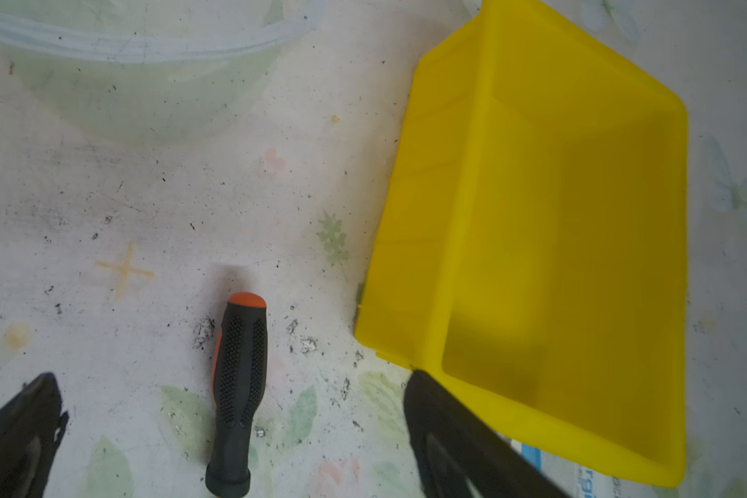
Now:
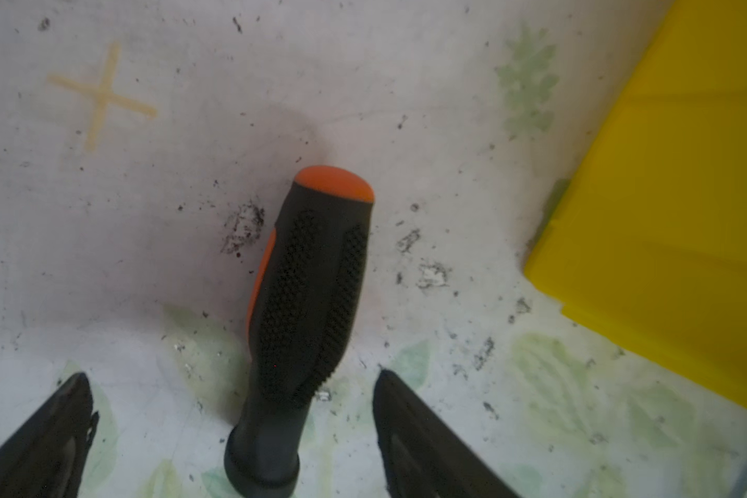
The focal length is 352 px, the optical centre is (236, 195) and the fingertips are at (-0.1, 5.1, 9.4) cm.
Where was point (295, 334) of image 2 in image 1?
[237, 382]
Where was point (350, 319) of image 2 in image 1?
[264, 371]
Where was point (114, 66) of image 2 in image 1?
[131, 253]
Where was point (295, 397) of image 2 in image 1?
[242, 421]
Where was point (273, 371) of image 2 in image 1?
[227, 406]
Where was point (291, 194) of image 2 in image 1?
[227, 308]
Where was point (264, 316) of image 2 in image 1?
[220, 375]
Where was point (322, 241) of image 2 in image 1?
[244, 330]
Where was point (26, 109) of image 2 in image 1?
[83, 281]
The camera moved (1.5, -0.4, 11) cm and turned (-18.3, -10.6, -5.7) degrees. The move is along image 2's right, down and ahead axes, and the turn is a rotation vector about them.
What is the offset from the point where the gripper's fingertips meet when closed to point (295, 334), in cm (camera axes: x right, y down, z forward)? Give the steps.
In image 1: (237, 382)
Lens distortion: small, but non-square pixels can throw off triangulation
Estimated depth ~ 9.7 cm
Right of the camera ~ 1.6 cm
Down from the camera ~ 3.6 cm
Offset = (right, down, depth) - fingertips = (1.6, 3.6, 9.7) - (-0.1, 5.1, 9.4) = (1.7, -1.5, 0.3) cm
Between the fingers? maybe
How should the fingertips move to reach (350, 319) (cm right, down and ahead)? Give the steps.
In image 1: (264, 371)
Lens distortion: small, but non-square pixels can throw off triangulation
Estimated depth ~ 9.8 cm
Right of the camera ~ 3.2 cm
Down from the camera ~ 3.2 cm
Offset = (right, down, depth) - fingertips = (3.2, 3.2, 9.8) - (-0.1, 5.1, 9.4) = (3.3, -1.9, 0.4) cm
Between the fingers? maybe
